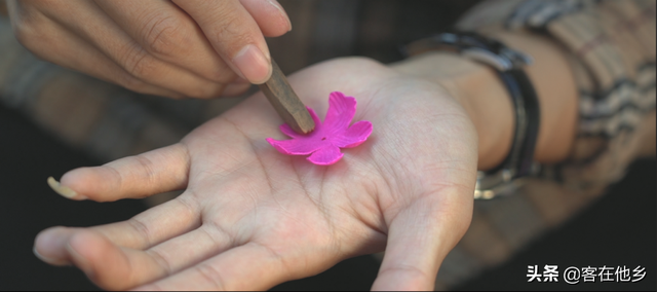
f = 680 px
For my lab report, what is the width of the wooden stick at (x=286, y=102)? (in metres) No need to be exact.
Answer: about 0.01 m
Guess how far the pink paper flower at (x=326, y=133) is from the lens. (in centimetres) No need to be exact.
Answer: about 29 cm
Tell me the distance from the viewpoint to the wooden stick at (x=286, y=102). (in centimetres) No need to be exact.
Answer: about 28 cm
